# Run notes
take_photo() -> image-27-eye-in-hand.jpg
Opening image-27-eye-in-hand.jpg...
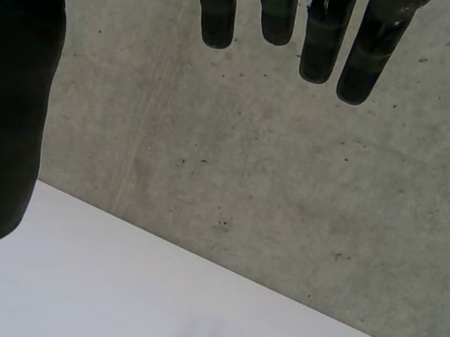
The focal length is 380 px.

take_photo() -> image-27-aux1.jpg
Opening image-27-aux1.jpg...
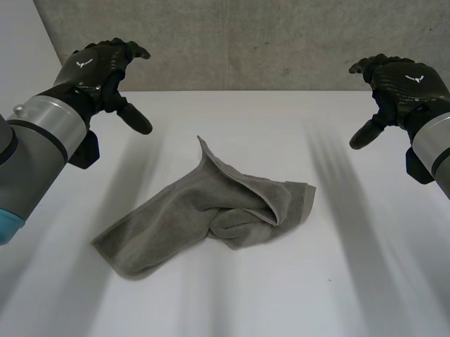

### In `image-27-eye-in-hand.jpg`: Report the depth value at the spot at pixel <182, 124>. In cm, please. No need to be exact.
approximately 69 centimeters

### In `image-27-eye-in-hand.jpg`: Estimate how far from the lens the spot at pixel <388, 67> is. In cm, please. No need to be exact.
approximately 62 centimeters

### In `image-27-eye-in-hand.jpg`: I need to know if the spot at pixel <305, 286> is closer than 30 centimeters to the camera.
no

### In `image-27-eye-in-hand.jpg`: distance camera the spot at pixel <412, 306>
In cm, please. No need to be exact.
approximately 65 centimeters

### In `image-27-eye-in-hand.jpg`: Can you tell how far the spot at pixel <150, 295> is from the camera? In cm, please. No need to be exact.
approximately 52 centimeters

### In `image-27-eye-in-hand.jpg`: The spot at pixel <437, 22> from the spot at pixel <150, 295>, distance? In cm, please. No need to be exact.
approximately 59 centimeters

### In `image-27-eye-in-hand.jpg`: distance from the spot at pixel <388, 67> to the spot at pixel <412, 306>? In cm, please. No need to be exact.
approximately 40 centimeters

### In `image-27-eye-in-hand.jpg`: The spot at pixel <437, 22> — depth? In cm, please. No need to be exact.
approximately 60 centimeters

